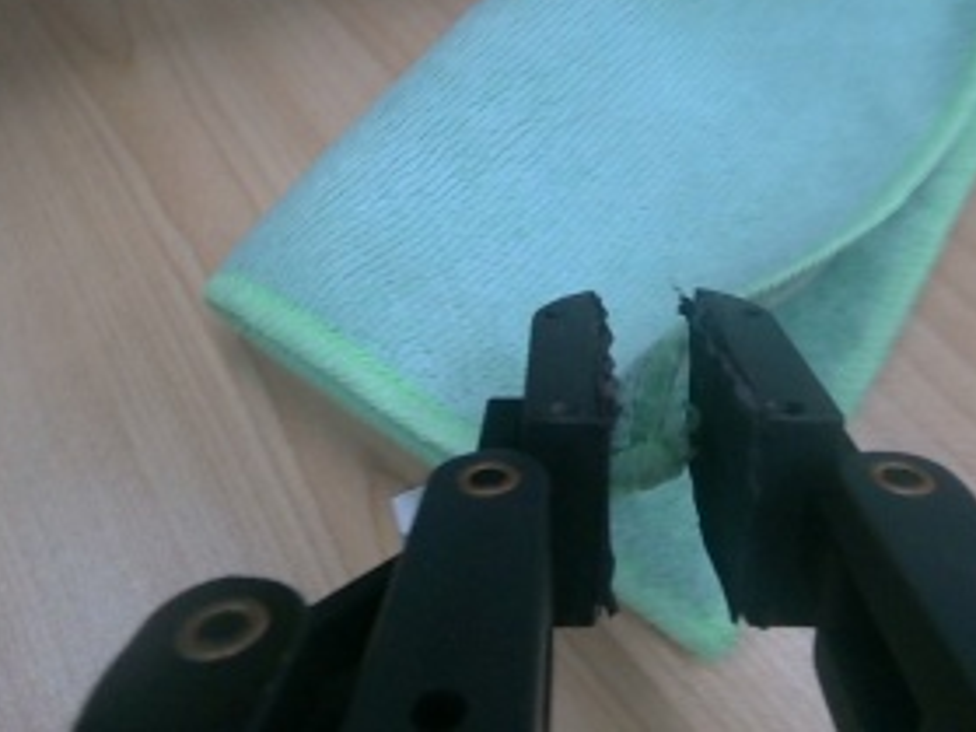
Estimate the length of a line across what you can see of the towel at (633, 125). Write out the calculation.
True size ~ 12.8 cm
Opposite edges: (454, 28), (921, 281)
Size in the image = sqrt((921 - 454)**2 + (281 - 28)**2) = 531 px
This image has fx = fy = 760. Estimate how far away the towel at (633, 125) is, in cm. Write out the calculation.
Depth = focal length * true size / size in the image = 760 * 12.8 / 531 = 18.3 cm
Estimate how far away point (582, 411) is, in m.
0.078
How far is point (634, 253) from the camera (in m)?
0.170
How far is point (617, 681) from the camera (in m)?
0.135
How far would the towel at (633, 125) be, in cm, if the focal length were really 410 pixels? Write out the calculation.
Depth = focal length * true size / size in the image = 410 * 12.8 / 531 = 9.9 cm
